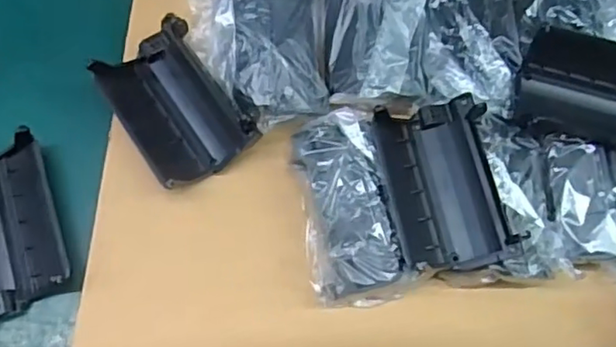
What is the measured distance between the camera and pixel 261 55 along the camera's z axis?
0.258m

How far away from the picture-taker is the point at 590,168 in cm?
26.2

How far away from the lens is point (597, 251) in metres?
0.253

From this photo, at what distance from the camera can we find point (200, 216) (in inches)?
10.34

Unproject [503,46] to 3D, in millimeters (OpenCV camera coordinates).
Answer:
(92, -60, 275)

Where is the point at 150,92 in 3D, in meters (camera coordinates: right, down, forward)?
(-0.073, -0.037, 0.274)

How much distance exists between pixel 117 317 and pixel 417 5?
0.623 feet

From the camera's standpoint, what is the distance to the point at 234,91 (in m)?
0.262

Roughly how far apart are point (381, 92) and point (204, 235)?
99 millimetres

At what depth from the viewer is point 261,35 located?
0.861 ft

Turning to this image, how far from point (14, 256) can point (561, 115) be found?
0.246 metres

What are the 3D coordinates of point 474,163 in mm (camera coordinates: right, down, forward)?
(71, -5, 251)

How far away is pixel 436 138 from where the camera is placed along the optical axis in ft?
0.859

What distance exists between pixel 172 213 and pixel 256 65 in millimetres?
74

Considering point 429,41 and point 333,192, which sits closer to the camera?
point 333,192

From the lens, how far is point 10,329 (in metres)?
0.252

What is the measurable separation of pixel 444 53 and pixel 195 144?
12.1 centimetres

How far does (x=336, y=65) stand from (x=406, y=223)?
0.258 feet

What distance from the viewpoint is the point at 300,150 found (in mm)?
252

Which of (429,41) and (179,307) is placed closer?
(179,307)
